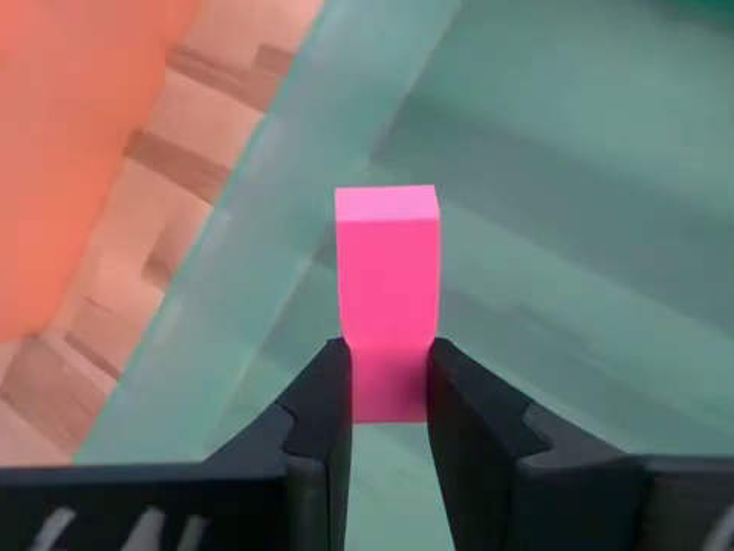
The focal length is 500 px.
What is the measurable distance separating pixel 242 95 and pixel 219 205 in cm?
9.6

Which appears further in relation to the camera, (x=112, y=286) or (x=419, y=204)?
(x=112, y=286)

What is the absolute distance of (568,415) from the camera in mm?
172

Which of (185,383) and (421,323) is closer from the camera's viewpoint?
(421,323)

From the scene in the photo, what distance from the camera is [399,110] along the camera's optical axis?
0.626 feet

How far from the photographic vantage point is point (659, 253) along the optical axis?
0.168 metres

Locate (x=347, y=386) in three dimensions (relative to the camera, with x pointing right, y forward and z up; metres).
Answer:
(-0.003, 0.084, -0.019)

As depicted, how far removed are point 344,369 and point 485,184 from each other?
116 mm

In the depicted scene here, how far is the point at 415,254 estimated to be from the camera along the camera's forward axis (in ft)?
0.304

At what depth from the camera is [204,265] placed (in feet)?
0.452

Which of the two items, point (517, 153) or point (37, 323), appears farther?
point (37, 323)

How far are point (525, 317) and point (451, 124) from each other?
0.076 metres

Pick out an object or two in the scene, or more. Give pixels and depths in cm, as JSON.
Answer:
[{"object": "green bin", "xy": [581, 182], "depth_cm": 17.5}, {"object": "pink eraser block", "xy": [386, 276], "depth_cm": 9.4}]

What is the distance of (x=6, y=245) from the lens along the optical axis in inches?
9.26

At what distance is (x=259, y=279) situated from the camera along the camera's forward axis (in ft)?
0.663

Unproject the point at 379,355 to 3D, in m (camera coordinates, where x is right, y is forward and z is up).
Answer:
(0.003, 0.100, -0.016)

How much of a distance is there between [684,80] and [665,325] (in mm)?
82

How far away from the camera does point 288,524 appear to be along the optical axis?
38 millimetres
